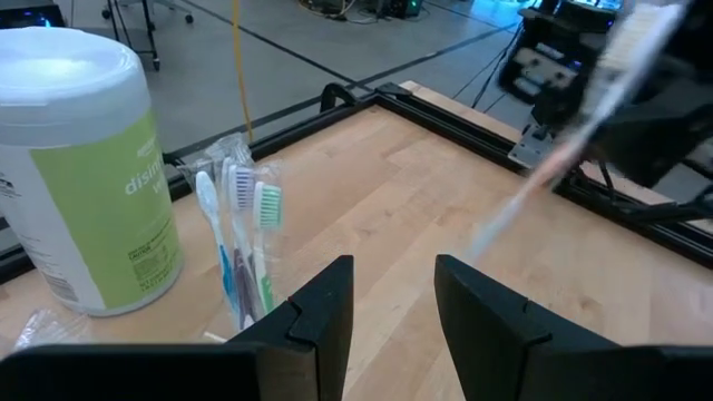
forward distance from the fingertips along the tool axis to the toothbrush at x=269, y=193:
0.104 m
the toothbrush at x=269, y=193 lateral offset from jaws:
0.063 m left
